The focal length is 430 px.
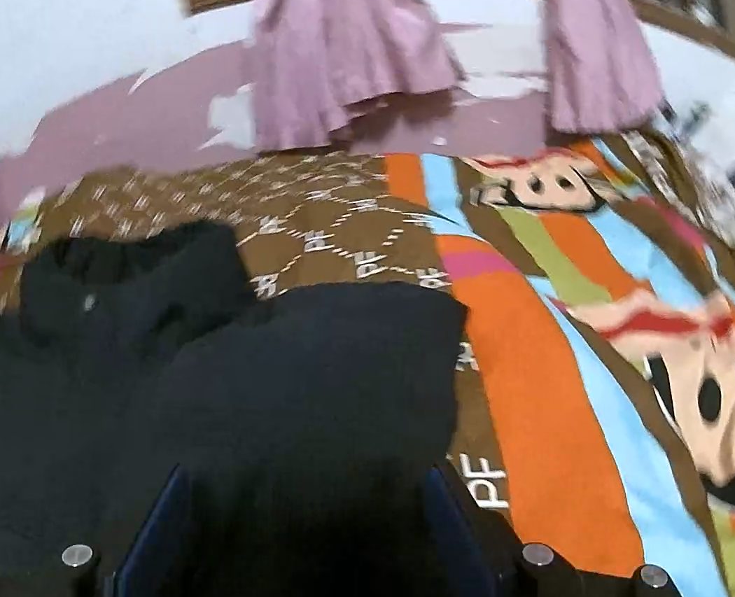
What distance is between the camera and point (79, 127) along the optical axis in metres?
0.944

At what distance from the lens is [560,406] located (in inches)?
9.51

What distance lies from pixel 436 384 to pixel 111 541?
0.174 meters

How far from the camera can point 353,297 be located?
28.8cm

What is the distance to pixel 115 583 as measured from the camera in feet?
0.185

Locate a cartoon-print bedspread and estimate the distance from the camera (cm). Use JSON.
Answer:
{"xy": [628, 320], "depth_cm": 42.3}

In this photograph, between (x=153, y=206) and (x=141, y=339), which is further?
(x=153, y=206)

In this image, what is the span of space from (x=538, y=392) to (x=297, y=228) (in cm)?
31.2

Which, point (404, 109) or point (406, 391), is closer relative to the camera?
point (406, 391)

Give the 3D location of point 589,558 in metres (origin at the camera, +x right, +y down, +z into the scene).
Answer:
(0.115, 0.119, 0.162)

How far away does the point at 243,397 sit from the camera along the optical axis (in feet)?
0.693

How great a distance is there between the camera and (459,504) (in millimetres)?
95

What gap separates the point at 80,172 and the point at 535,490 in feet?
4.276

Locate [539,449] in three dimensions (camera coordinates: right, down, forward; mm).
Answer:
(99, 81, 219)

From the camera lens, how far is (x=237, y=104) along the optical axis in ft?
3.206

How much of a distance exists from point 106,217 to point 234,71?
51.1 cm

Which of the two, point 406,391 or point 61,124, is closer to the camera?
point 406,391

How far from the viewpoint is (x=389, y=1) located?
2.756ft
